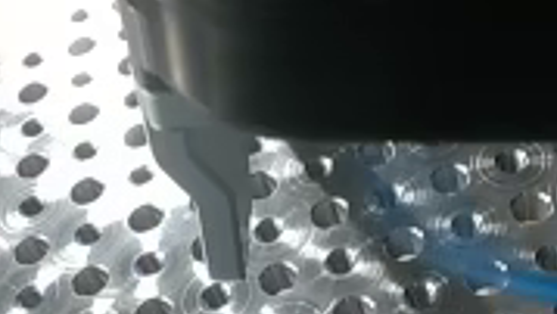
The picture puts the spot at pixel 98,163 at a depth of 242 mm.
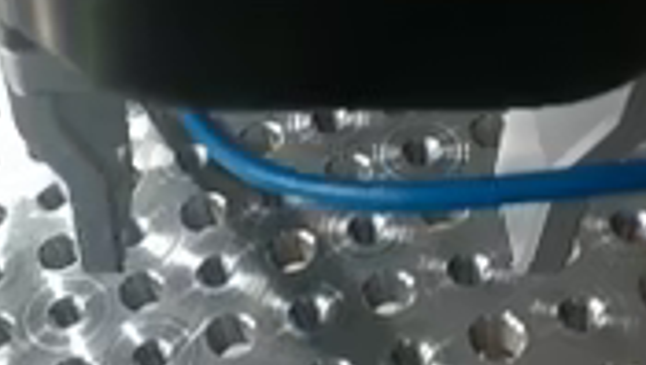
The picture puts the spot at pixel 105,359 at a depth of 193 mm.
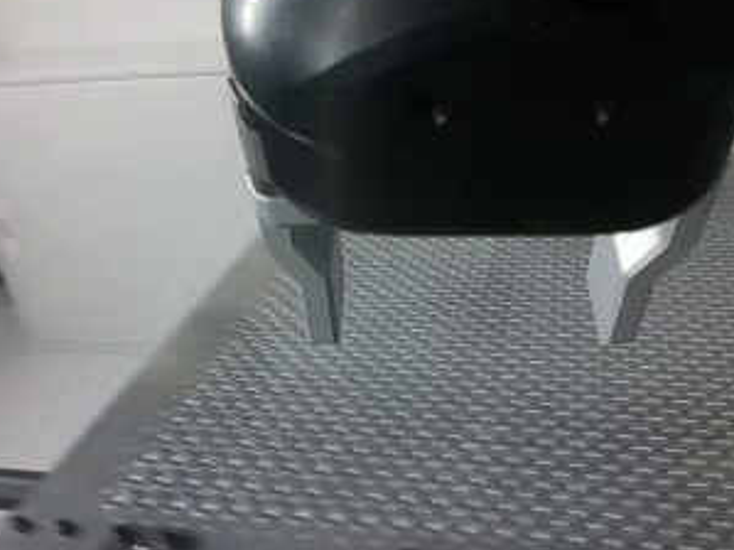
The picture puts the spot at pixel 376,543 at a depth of 419 mm.
